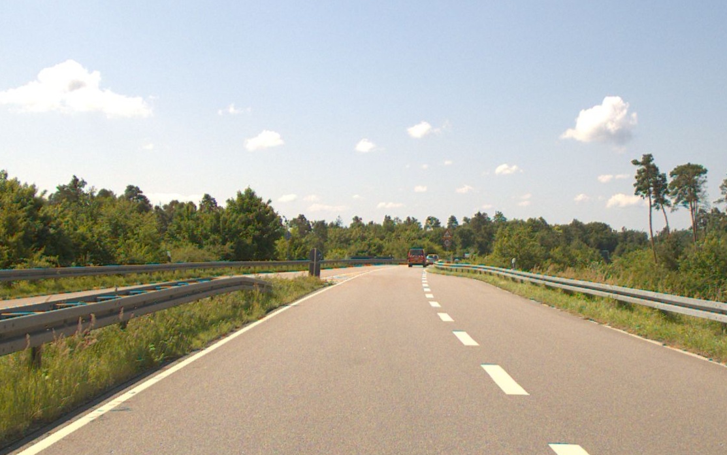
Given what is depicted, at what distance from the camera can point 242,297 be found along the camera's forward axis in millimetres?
25061

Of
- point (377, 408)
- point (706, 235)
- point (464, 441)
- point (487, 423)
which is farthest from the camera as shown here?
point (706, 235)

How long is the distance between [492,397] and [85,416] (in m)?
4.17

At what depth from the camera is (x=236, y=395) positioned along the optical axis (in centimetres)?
1089

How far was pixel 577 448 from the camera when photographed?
26.9 ft

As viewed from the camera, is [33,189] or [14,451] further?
[33,189]

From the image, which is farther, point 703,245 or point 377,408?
point 703,245

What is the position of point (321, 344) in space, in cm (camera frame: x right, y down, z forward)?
(-67, 180, 1715)

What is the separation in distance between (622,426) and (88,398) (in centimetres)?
519

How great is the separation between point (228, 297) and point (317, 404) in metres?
13.9

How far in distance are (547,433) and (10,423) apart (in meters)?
4.40

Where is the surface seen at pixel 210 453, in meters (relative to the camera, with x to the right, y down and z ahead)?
(-1.14, 1.60, 7.87)

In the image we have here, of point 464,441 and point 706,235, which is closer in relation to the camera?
point 464,441

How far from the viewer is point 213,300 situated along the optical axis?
23.0m

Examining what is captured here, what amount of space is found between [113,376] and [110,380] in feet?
1.16

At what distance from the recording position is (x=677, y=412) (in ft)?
33.4

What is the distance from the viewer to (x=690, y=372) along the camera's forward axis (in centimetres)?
1369

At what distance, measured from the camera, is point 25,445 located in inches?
321

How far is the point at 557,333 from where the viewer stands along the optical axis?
20.3 meters

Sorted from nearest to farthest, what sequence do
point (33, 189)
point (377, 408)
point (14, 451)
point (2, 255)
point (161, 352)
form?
1. point (14, 451)
2. point (377, 408)
3. point (161, 352)
4. point (2, 255)
5. point (33, 189)

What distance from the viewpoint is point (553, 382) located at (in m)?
12.4

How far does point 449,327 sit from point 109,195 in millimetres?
45418

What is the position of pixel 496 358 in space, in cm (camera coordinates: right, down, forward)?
(191, 180, 1511)
